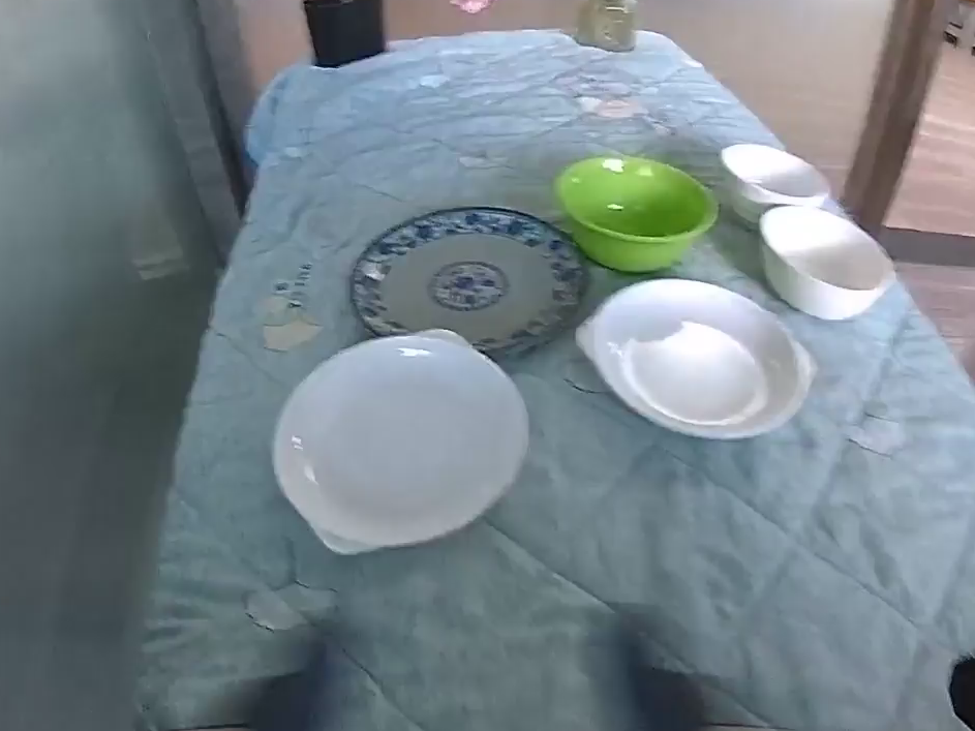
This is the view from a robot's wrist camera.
In the wrist camera image, does the large white plate at [406, 433] need to be moved right or left to be at the green bowl at [636, 214]? right
If the gripper fingers can only open to 10 inches, is the large white plate at [406, 433] too wide to fit between them? no
With respect to the large white plate at [406, 433], does the green bowl at [636, 214] appear down or up in the frame? up
the move from the patterned plate at [492, 275] to the green bowl at [636, 214] in camera left/right, up/down, forward/back? [inches] right: 4.7 inches, then up: 2.4 inches, then forward: 0.7 inches
